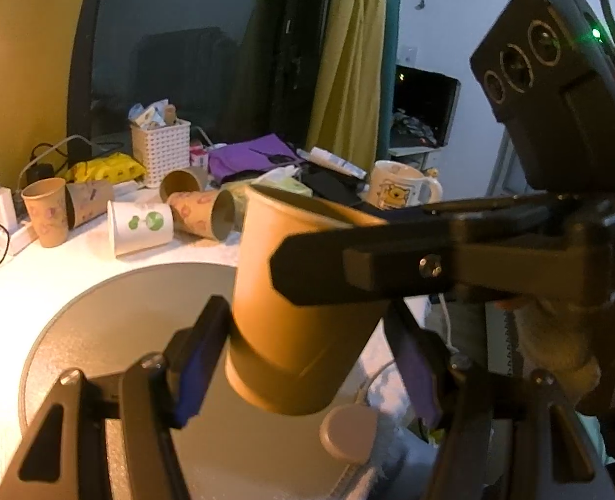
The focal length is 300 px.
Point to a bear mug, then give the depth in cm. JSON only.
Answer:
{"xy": [401, 189], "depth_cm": 51.4}

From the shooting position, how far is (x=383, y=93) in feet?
3.509

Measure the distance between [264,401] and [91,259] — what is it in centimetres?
33.7

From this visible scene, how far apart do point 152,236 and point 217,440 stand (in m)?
0.254

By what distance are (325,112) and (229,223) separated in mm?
847

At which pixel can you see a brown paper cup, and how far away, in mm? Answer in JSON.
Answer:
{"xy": [291, 351], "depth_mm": 98}

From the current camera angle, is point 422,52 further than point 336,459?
Yes

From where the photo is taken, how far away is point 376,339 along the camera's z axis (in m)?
0.296

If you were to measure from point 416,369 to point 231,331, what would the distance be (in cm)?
6.9

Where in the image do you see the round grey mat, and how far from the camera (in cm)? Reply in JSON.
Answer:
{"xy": [120, 316], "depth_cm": 25.3}

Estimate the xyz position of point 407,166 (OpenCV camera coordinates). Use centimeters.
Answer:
(20.0, -16.3, 56.3)

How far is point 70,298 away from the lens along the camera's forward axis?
256 millimetres

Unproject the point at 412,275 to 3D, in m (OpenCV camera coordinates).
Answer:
(0.025, 0.006, 0.068)

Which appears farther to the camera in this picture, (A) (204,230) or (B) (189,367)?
(A) (204,230)

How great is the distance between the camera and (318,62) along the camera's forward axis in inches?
39.54

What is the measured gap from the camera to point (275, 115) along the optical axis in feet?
3.605

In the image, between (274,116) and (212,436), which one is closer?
(212,436)

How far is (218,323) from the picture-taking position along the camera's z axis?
104 mm

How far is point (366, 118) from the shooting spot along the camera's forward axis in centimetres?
111.4

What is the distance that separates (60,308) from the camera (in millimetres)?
240
